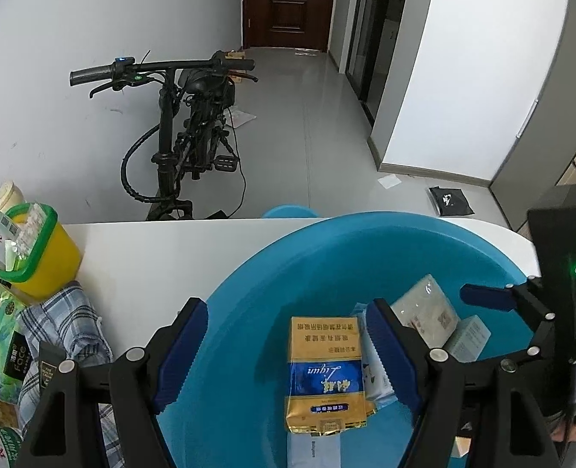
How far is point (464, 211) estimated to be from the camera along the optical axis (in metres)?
1.32

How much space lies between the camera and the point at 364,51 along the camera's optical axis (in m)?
1.88

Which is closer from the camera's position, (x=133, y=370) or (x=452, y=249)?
(x=133, y=370)

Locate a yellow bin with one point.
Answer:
[38,255]

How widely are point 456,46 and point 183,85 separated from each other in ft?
4.10

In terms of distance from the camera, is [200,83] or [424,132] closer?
[200,83]

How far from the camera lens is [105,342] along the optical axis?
197 mm

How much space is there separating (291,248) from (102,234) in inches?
11.08

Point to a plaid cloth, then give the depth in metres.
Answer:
(70, 324), 0.184 metres

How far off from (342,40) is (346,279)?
3.17m

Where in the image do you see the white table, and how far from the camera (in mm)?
[168,251], 290 mm

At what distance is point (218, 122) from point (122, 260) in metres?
1.14

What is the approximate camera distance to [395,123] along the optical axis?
128.0cm

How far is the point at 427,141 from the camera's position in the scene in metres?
1.34

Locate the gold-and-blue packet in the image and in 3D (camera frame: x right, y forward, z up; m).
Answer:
(326,371), at (0.027, 0.163, -0.095)

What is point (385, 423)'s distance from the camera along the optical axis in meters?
0.18

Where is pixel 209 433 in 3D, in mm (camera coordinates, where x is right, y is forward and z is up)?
(-49, 123, -124)

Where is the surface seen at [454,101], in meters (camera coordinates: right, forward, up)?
(0.921, 1.097, 0.725)

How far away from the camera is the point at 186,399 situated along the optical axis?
121 millimetres

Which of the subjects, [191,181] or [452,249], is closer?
[452,249]

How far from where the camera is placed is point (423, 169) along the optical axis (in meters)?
1.52
